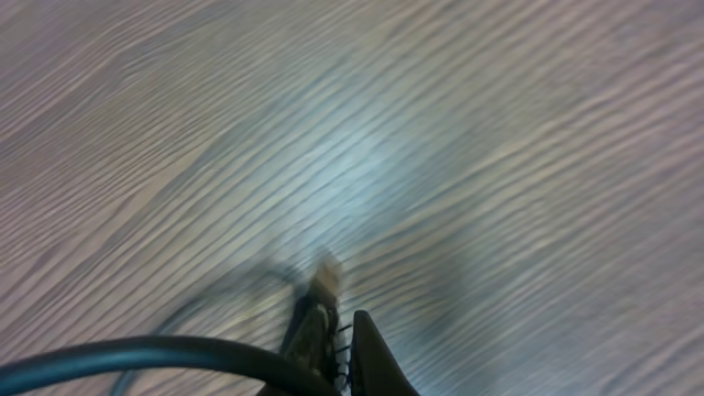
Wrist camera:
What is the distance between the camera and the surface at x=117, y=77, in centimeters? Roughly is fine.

28 centimeters

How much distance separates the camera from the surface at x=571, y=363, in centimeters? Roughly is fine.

24 centimeters

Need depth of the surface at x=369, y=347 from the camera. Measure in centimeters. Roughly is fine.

7 centimeters

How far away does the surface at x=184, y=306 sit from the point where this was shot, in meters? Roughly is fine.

0.26 meters

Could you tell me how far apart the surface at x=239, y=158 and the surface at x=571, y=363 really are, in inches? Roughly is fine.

11 inches

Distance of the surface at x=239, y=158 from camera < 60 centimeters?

yes

